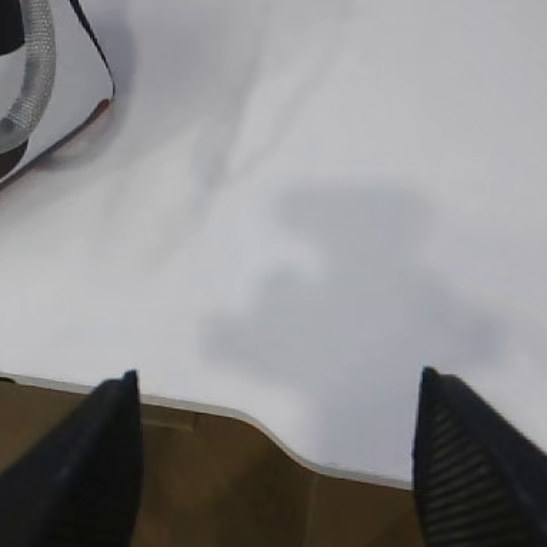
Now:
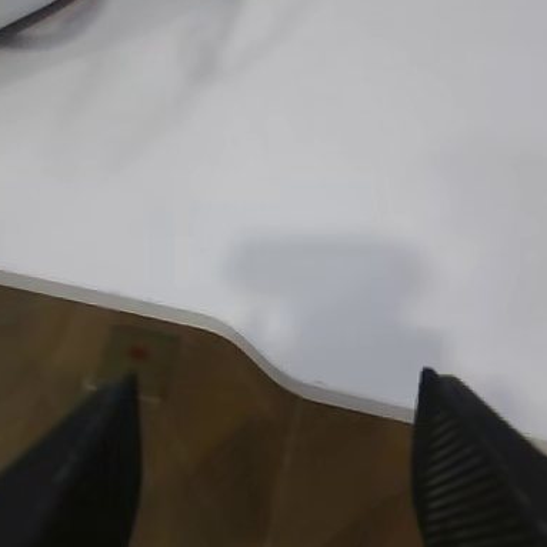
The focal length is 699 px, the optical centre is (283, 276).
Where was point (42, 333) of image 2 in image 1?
hidden
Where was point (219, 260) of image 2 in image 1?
[241, 357]
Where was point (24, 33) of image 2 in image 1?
[58, 154]
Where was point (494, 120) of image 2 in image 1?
[473, 205]
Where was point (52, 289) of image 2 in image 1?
hidden
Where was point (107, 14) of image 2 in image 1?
[127, 130]
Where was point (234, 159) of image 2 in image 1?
[248, 261]
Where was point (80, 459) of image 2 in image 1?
on the gripper
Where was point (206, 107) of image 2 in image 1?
[220, 213]
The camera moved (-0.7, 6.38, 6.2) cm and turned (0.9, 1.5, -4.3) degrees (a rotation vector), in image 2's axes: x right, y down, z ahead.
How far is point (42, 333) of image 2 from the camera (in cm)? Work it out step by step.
In image 1: hidden, so can't triangulate
Depth ≈ 124.5 cm
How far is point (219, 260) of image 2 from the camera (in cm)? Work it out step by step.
In image 1: (241, 357)
Lens distortion: small
With the camera's turn undone = (241, 357) rotated by (-0.9, -1.5, 4.3) degrees = (216, 364)
Parallax in y = 364 - 260 = 104 px
Pixels from centre = 364 - 276 = 88 px
Depth = (focal length · move down - pixels from centre · move ahead) / parallax = (699 · 6.38 - 88 · 6.2) / 104 = (4459.62 - 545.6) / 104 = 3914.02 / 104 = 37.6 cm
